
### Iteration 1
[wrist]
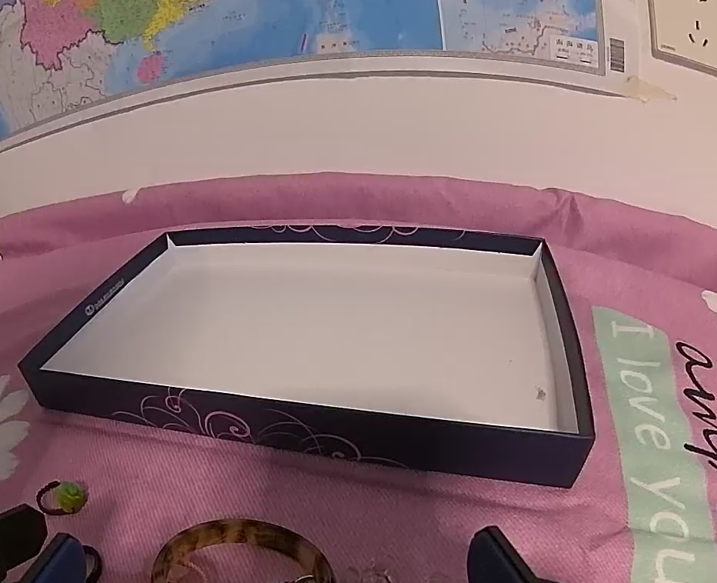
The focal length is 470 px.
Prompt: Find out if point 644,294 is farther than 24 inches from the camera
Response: No


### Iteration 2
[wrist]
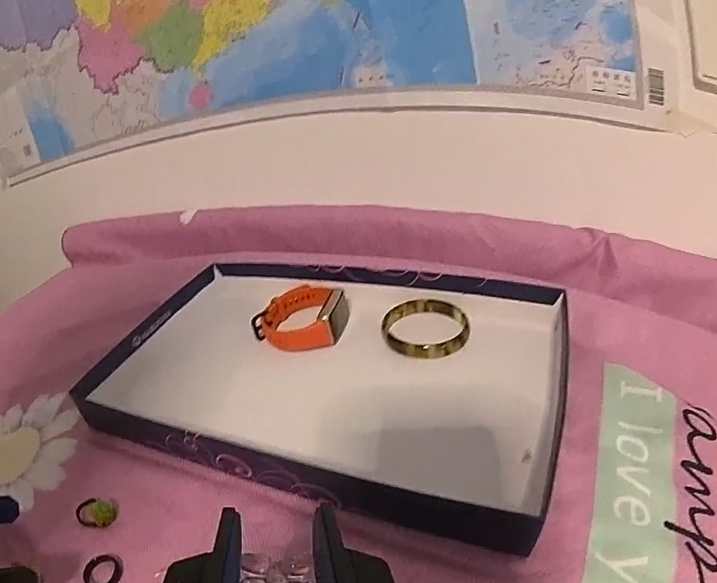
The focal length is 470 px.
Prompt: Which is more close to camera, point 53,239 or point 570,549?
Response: Point 570,549

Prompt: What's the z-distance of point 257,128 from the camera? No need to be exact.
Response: About 18 inches


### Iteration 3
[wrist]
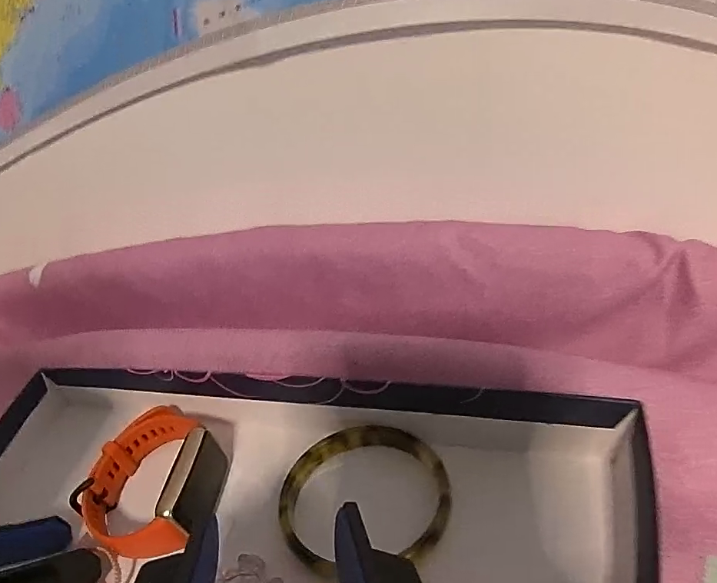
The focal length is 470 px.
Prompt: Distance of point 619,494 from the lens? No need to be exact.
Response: About 5 inches

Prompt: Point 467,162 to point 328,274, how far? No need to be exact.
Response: About 4 inches

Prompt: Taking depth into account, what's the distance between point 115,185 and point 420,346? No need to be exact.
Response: About 9 inches

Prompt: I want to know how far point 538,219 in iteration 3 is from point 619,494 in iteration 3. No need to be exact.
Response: About 5 inches

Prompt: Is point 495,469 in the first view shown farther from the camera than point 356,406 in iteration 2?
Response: No

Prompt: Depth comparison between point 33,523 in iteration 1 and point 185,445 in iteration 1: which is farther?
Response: Point 185,445 in iteration 1

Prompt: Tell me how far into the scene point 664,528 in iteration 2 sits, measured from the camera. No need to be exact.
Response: About 7 inches

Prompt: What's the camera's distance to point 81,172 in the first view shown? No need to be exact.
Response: About 19 inches

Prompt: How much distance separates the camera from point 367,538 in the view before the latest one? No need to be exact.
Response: About 8 inches

